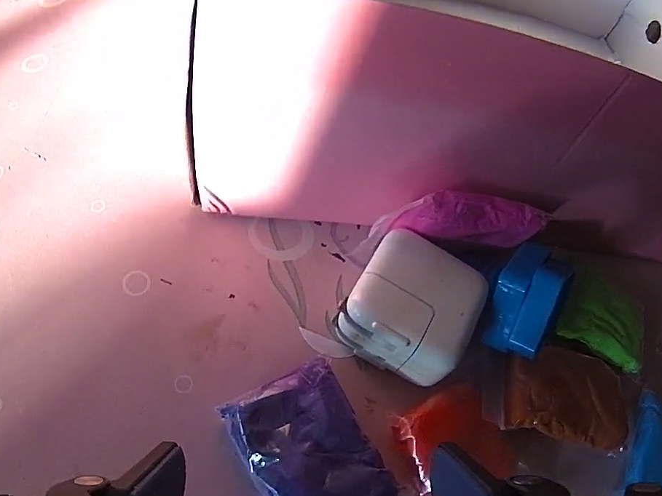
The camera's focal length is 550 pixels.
Hit the pink box at [457, 121] sideways toward the farthest side edge of the frame. Which way is that, right or left?
A) right
B) left
B) left
If a tape measure were stretched from the blue block at [526, 303] to the white charger, which way would it unroll in the image, left or right?
A) right
B) left
B) left
